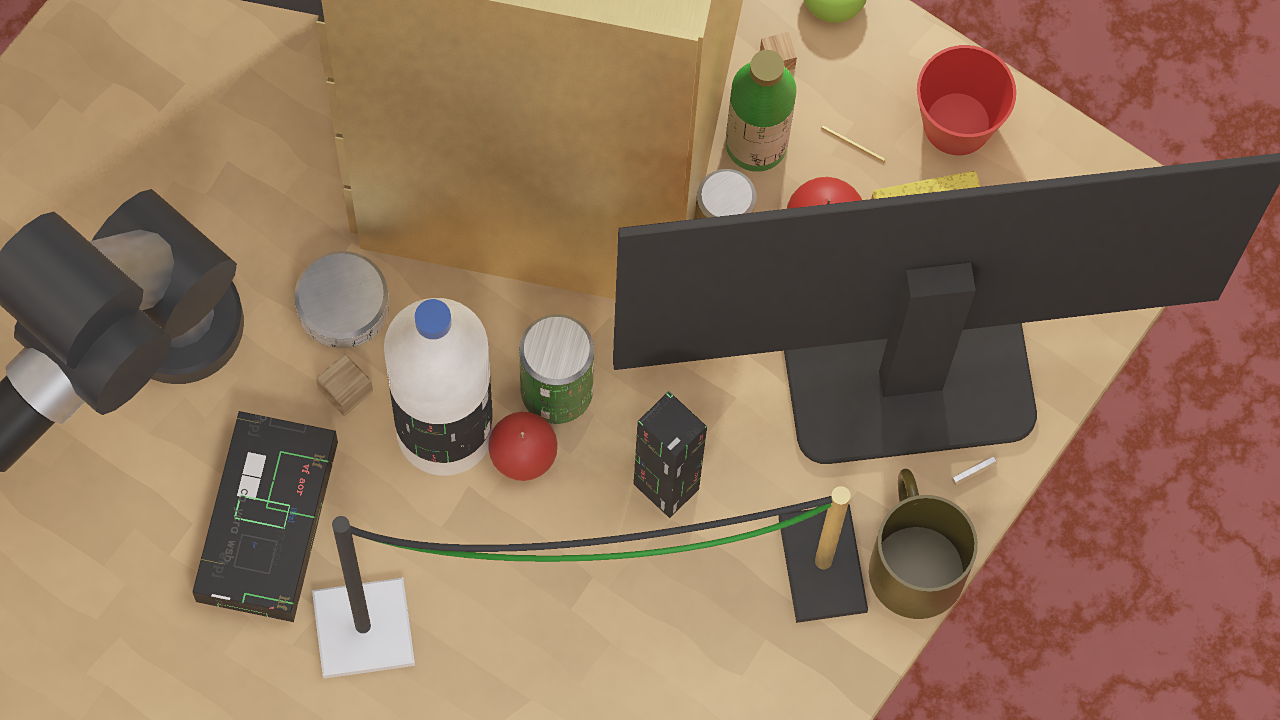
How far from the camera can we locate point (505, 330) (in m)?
3.222

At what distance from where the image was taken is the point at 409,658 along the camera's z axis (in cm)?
310.7

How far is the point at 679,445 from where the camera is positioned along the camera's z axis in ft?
9.810

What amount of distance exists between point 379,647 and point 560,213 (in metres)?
0.418

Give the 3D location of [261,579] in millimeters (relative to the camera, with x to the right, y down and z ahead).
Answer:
(-334, 194, 3105)

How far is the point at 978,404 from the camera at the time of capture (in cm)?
319.8

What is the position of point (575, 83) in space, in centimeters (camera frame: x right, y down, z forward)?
(-5.1, -21.8, 277.4)

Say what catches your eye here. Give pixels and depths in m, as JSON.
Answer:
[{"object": "can", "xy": [556, 368], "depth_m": 3.083}]

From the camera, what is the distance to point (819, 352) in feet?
10.534

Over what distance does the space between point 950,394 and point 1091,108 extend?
1.184 metres

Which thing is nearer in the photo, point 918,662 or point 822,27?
point 822,27

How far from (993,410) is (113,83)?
874mm

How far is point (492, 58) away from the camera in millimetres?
2760

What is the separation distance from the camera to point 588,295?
3234 mm

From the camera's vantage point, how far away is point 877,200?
280.4 cm

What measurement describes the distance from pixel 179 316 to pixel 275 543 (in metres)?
0.227

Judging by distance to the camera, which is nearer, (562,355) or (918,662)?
(562,355)
